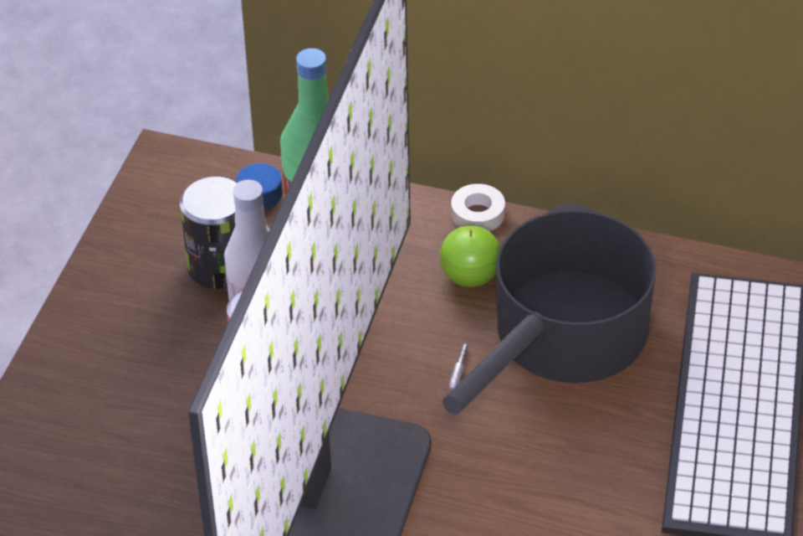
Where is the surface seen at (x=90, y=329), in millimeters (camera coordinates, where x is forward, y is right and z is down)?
(2492, -341, 68)

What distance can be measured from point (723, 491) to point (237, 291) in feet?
1.782

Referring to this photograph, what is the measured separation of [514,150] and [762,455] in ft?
2.748

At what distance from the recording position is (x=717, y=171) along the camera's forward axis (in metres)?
2.978

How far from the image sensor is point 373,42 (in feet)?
6.969

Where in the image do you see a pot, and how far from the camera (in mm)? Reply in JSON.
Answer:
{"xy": [570, 287], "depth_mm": 2519}

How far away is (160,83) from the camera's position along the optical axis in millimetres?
4171

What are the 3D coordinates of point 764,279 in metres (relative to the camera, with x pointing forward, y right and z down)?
(2.529, 0.404, 0.013)

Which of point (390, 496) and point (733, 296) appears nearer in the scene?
point (390, 496)

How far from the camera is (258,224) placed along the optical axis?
2.328 metres

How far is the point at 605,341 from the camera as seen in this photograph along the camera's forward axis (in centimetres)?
238.4

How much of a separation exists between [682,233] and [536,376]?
2.306ft

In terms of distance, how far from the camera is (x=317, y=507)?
2304 millimetres

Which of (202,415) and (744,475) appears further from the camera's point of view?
(744,475)

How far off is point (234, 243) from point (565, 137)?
788mm

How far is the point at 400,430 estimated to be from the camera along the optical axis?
93.38 inches

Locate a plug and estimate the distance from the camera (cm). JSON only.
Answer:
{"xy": [458, 368], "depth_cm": 243.2}

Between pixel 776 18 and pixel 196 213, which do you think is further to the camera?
pixel 776 18

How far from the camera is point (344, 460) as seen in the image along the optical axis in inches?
92.35
